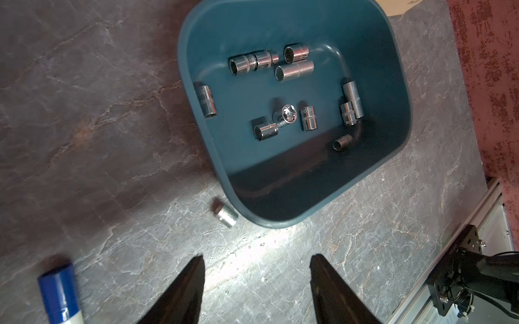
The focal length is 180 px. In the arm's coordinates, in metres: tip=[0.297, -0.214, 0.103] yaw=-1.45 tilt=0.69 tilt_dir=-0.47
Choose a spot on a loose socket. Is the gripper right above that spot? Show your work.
Loose socket: pixel (227, 216)
Spot straight below the gripper: (217, 222)
Gap right in the image ≈ 0.006 m
Gap up in the image ≈ 0.008 m
Image right, in the arm's axes = (cos(yaw), sin(yaw)) = (cos(-1.45), sin(-1.45)) = (0.121, -0.993)
Image up, in the arm's axes = (-sin(yaw), cos(yaw)) = (0.993, 0.121)
Move = gap right · image right + gap up · image up = 0.006 · (0.121, -0.993) + 0.008 · (0.993, 0.121) = (0.009, -0.005) m
Goal = tip + move = (0.297, -0.214) + (0.009, -0.005) = (0.306, -0.219) m
Distance to move = √(0.009² + (-0.005)²) = 0.010 m
Lined up (within 0.02 m)? 0.010 < 0.02, so yes
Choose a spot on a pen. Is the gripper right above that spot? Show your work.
Pen: pixel (57, 294)
Spot straight below the gripper: (217, 222)
Gap right in the image ≈ -0.110 m
Gap up in the image ≈ -0.031 m
Image right, in the arm's axes = (cos(yaw), sin(yaw)) = (cos(-1.45), sin(-1.45)) = (0.121, -0.993)
Image up, in the arm's axes = (-sin(yaw), cos(yaw)) = (0.993, 0.121)
Move = gap right · image right + gap up · image up = -0.110 · (0.121, -0.993) + (-0.031) · (0.993, 0.121) = (-0.044, 0.105) m
Goal = tip + move = (0.297, -0.214) + (-0.044, 0.105) = (0.253, -0.109) m
Distance to move = √((-0.044)² + 0.105²) = 0.114 m
Lined up (within 0.02 m)? 0.114 ≥ 0.02, so no
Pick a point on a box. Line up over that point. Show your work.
Box: pixel (384, 84)
Spot straight below the gripper: (217, 222)
Gap right in the image ≈ 0.203 m
Gap up in the image ≈ 0.155 m
Image right, in the arm's axes = (cos(yaw), sin(yaw)) = (cos(-1.45), sin(-1.45)) = (0.121, -0.993)
Image up, in the arm's axes = (-sin(yaw), cos(yaw)) = (0.993, 0.121)
Move = gap right · image right + gap up · image up = 0.203 · (0.121, -0.993) + 0.155 · (0.993, 0.121) = (0.178, -0.183) m
Goal = tip + move = (0.297, -0.214) + (0.178, -0.183) = (0.475, -0.397) m
Distance to move = √(0.178² + (-0.183)²) = 0.255 m
Lined up before the move (within 0.02 m)? 0.255 ≥ 0.02, so no
